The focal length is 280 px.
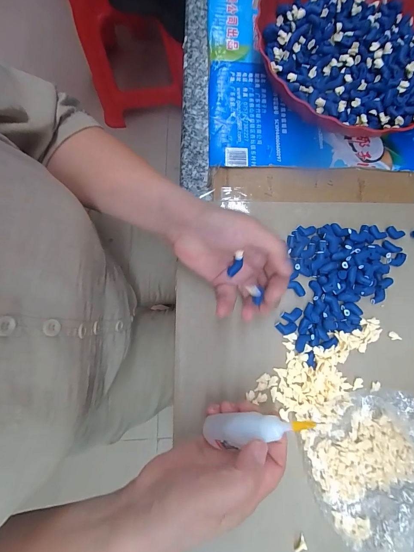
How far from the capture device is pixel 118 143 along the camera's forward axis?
279mm

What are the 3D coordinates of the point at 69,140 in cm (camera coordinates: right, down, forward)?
(-12.7, -12.9, 26.3)

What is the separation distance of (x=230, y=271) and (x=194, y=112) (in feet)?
0.700

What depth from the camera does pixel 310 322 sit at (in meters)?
0.282

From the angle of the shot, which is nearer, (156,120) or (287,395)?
(287,395)

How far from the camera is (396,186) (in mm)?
305

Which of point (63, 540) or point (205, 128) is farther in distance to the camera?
point (205, 128)

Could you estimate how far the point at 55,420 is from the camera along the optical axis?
8.56 inches

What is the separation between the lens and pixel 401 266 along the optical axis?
11.51 inches

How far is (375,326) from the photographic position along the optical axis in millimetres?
287

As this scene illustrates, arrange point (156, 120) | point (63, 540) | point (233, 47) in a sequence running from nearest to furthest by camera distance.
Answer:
point (63, 540) → point (233, 47) → point (156, 120)

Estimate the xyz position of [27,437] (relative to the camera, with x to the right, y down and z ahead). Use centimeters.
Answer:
(-11.1, 10.0, 19.9)

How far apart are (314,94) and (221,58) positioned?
131 mm

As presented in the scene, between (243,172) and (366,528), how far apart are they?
14.20 inches

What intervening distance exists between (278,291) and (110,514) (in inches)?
8.11

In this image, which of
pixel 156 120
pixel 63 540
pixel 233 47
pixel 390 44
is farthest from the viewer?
pixel 156 120

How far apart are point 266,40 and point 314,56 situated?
2.39 inches

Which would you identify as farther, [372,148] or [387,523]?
[372,148]

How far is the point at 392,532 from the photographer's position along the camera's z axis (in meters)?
0.231

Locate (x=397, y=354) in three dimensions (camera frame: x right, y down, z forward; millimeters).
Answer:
(202, 80, 285)

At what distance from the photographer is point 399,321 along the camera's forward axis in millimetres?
289

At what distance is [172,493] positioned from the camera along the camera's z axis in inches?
7.96

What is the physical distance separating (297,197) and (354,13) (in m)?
0.232
